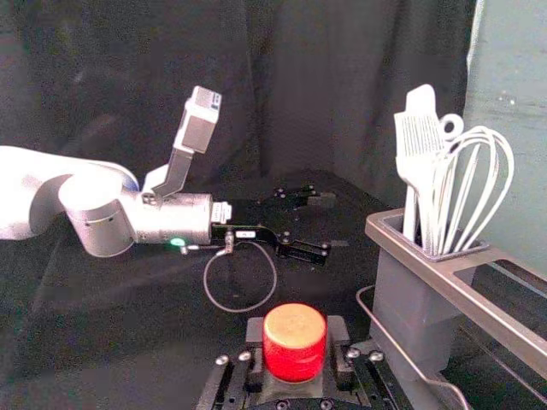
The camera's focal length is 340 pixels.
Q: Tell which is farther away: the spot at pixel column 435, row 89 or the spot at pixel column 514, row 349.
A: the spot at pixel column 435, row 89
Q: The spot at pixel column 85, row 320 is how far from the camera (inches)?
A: 15.7 in
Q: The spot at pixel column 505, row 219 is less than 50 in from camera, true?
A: yep
